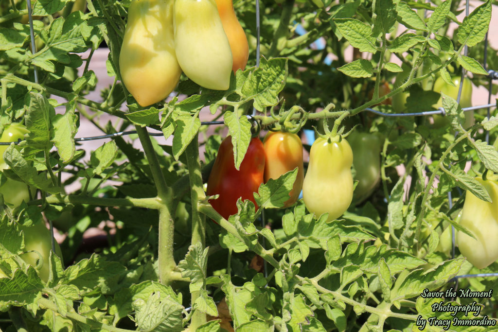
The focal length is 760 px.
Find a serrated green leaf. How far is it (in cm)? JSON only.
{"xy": [427, 279], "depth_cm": 62.1}
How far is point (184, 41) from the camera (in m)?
0.59
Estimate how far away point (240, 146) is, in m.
0.58
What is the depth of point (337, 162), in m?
0.66
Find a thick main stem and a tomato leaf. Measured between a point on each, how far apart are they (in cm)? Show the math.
Thick main stem: at (164, 211), depth ~ 69.7 cm
Tomato leaf: at (275, 191), depth ~ 63.8 cm
Gap across the image ~ 10.2 cm
Depth gap = 69.7 - 63.8 = 5.9 cm
Distance = sqrt(gap across the image**2 + depth gap**2) = sqrt(10.2**2 + 5.9**2) = 11.8 cm
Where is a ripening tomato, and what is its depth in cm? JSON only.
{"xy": [235, 178], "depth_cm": 68.7}
